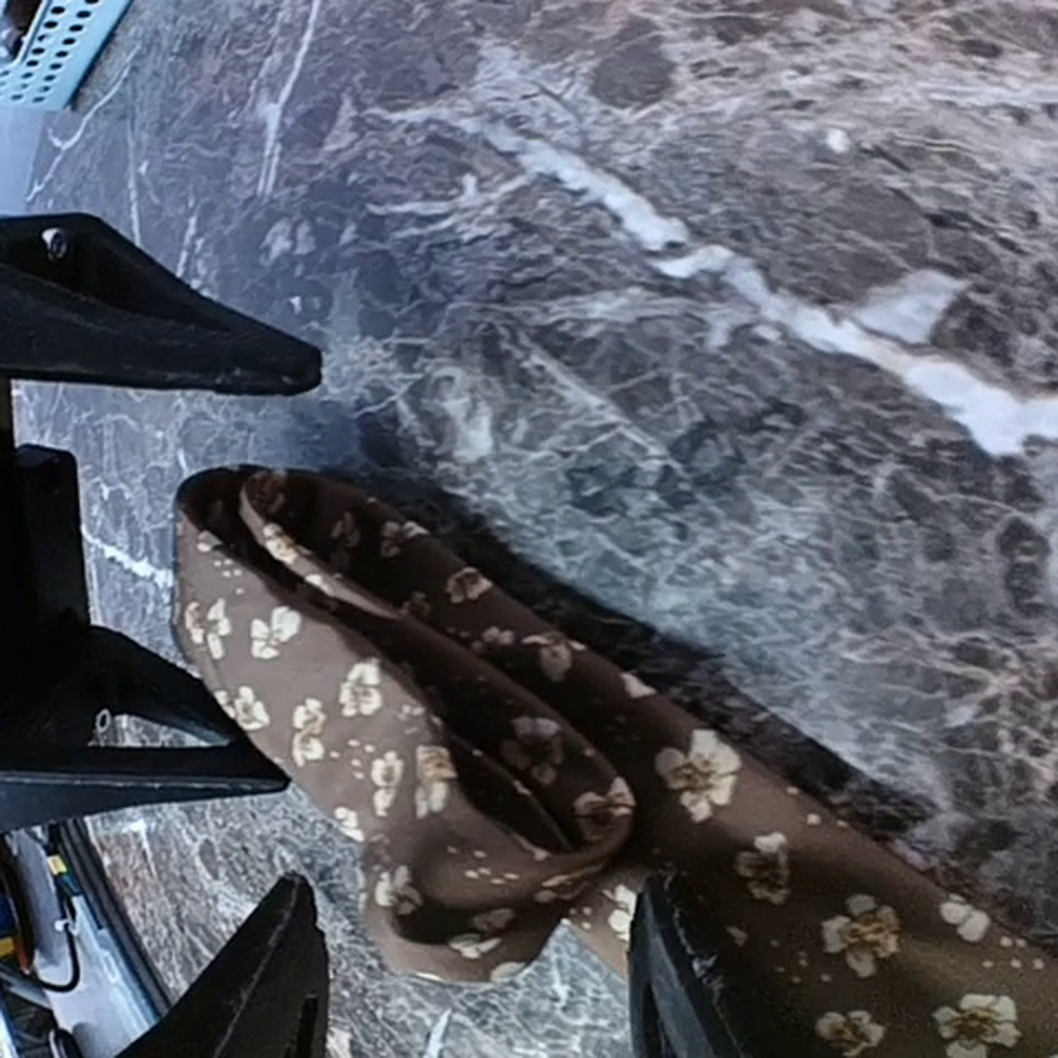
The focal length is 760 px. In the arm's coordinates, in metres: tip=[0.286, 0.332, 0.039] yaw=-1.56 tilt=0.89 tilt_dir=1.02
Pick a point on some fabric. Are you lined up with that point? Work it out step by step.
Fabric: at (512, 780)
Going straight down, the gripper lands at: (477, 913)
Error right in the picture ≈ -0.002 m
Error up in the picture ≈ 0.018 m
Picture right, in the arm's axes = (cos(yaw), sin(yaw)) = (cos(-1.56), sin(-1.56)) = (0.011, -1.000)
Picture up, in the arm's axes = (-sin(yaw), cos(yaw)) = (1.000, 0.011)
Move = error right × picture right + error up × picture up = -0.002 × (0.011, -1.000) + 0.018 × (1.000, 0.011) = (0.018, 0.002) m
Goal = tip + move = (0.286, 0.332) + (0.018, 0.002) = (0.304, 0.334) m
Distance to move = √(0.018² + 0.002²) = 0.018 m
Lined up (within 0.02 m)? 0.018 < 0.02, so yes
